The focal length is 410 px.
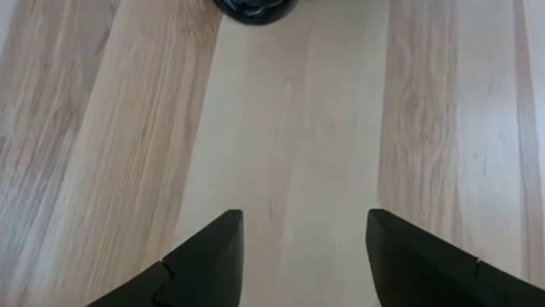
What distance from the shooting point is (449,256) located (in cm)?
7.7

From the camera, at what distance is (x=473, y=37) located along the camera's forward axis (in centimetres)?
24.2

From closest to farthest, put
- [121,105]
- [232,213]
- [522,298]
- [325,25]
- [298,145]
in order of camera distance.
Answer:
[522,298] → [232,213] → [121,105] → [298,145] → [325,25]

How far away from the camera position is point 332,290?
17.3 centimetres

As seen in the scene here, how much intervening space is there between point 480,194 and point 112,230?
0.180 m

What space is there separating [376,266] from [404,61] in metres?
0.150

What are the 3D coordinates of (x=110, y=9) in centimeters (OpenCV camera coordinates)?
(-6.9, -6.1, 17.2)

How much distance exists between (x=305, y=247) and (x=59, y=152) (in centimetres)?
10.4

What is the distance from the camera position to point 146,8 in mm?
178

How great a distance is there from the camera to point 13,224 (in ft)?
0.463

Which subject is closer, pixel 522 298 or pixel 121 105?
pixel 522 298

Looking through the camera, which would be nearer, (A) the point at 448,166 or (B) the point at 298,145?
(B) the point at 298,145

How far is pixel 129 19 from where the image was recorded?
174mm

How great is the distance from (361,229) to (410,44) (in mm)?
108

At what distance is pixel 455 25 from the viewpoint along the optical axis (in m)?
0.239

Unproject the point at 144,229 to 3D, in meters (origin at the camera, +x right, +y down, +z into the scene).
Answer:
(-0.049, 0.029, 0.155)

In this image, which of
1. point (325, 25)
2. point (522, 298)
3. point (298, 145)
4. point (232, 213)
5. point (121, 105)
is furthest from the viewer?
point (325, 25)

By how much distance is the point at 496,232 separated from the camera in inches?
8.29

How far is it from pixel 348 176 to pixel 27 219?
131 millimetres

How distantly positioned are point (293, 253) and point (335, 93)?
0.260 feet

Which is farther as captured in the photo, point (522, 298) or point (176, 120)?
point (176, 120)

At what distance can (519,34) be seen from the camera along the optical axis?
0.257 m

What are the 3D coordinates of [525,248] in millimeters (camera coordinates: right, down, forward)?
(134, 50, 214)
